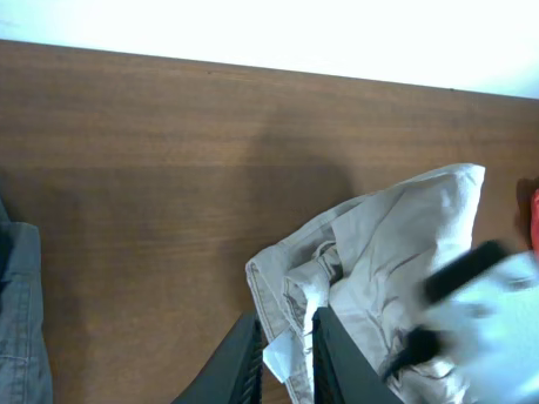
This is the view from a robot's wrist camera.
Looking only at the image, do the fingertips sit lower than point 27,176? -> Yes.
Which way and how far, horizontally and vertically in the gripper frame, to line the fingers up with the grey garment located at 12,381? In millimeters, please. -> The gripper should go 198 mm to the left and 166 mm down.
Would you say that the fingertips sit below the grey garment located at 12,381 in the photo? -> No.
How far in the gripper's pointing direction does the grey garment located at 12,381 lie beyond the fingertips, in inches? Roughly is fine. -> 4 in ahead.
